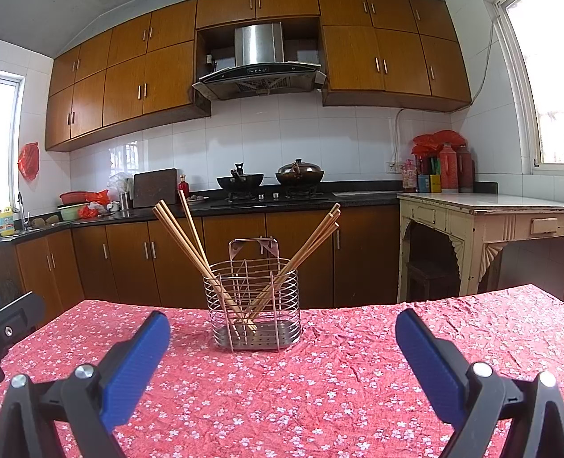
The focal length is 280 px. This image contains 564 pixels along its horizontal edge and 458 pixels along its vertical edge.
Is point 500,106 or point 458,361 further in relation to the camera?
point 500,106

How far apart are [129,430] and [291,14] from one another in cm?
216.4

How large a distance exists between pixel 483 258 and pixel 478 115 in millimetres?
1422

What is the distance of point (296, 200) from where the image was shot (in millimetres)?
1612

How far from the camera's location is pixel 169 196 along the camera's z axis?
2033 mm

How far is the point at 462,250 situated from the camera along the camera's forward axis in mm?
773

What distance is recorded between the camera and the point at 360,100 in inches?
69.66

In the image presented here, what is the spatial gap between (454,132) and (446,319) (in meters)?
1.931

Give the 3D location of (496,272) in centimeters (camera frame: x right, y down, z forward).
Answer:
(145.5, 28.4, 141.9)

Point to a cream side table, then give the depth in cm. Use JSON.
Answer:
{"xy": [490, 219], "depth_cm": 68.3}

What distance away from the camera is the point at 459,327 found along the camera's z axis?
1.308 ft

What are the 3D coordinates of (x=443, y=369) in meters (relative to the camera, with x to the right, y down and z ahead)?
(0.051, 0.043, 0.067)

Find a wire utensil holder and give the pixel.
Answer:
(257, 306)

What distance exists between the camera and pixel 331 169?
79.33 inches

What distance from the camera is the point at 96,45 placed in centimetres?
156.1

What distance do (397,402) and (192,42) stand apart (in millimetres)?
2156

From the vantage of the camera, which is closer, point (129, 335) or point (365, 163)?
point (129, 335)

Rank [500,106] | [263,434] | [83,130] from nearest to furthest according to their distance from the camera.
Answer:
1. [263,434]
2. [500,106]
3. [83,130]

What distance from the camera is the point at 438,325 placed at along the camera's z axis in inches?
16.55
